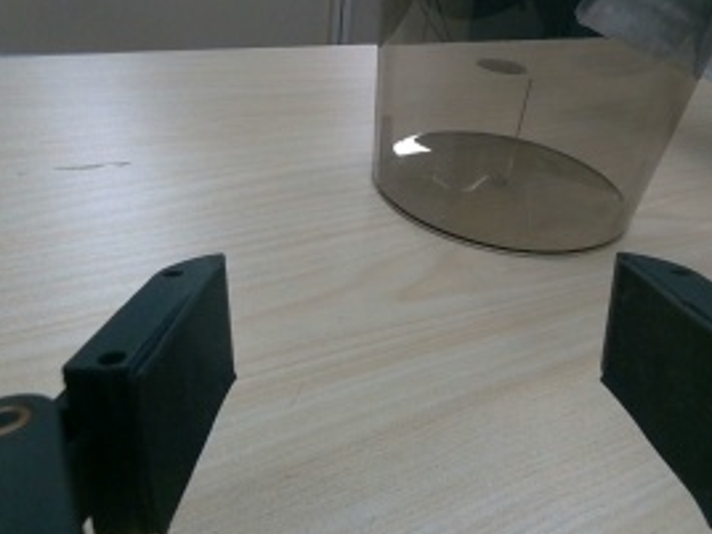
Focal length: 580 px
[request] Depth reading at the smoky translucent plastic cylinder bin at pixel (519, 134)?
[reply] 235 mm from the camera.
[request] Estimate the distance from the camera to the spot at (426, 174).
[reply] 266 mm from the camera.
[request] What's the depth to the spot at (548, 301)?
[reply] It's about 240 mm away.
[request] Looking at this photo, what's the depth of the spot at (94, 65)?
[reply] I'd estimate 435 mm.
[request] What's the camera depth reading for the spot at (609, 277)?
[reply] I'd estimate 258 mm.
[request] Are the camera and the spot at (330, 22) separated by more than 1000 mm? Yes or no?
[reply] Yes
